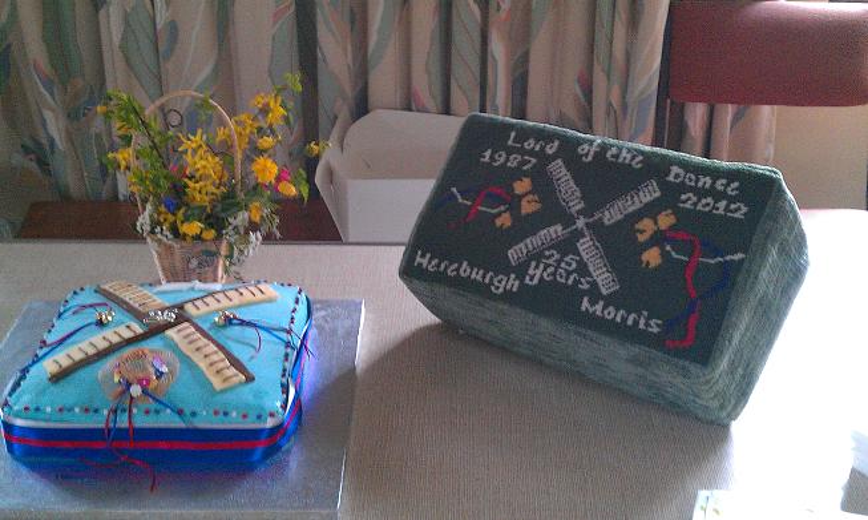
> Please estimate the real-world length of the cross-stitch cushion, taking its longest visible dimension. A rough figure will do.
1 ft
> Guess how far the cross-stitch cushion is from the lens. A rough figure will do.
5 ft
